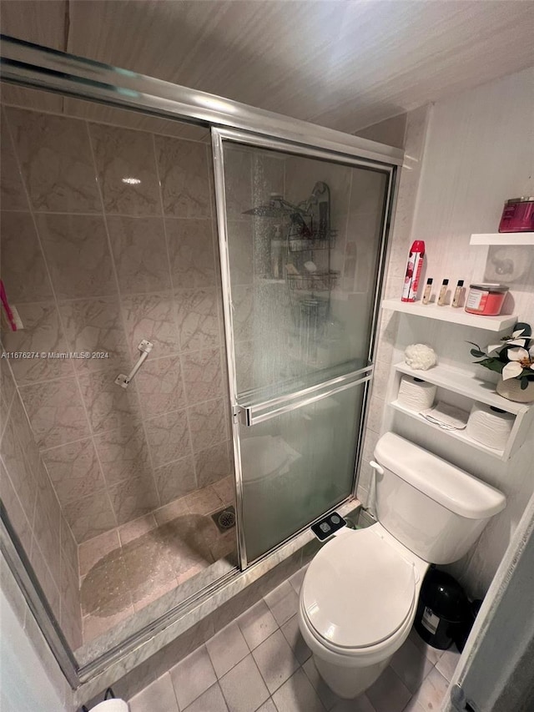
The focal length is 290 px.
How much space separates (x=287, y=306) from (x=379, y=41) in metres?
0.74

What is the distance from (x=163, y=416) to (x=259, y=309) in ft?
3.42

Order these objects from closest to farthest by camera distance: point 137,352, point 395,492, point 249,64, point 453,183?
point 249,64
point 453,183
point 395,492
point 137,352

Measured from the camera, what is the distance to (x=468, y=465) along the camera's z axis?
117 centimetres

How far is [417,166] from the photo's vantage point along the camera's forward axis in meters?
1.11

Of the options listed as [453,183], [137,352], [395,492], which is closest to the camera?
[453,183]

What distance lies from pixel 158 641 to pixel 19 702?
2.37ft

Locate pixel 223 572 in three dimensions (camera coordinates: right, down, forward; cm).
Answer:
(-20, 99, 131)

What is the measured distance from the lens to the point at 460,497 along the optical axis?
3.44 feet

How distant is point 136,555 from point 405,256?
2043 millimetres

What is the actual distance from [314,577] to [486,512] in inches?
26.3

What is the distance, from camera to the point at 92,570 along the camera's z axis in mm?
1511

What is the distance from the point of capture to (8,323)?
1.15m

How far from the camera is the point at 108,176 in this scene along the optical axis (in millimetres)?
1242

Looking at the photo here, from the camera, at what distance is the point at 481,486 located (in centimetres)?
108

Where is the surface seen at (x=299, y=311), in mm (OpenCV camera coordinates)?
(129, -178, 1155)

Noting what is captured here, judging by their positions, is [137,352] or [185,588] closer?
[185,588]

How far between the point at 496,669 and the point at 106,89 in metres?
1.16

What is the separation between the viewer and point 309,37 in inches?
27.8

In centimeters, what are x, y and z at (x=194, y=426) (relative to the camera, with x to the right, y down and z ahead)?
(-46, 45, 185)

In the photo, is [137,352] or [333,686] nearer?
[333,686]

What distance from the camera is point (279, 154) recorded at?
91 centimetres

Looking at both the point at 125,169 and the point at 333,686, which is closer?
the point at 333,686
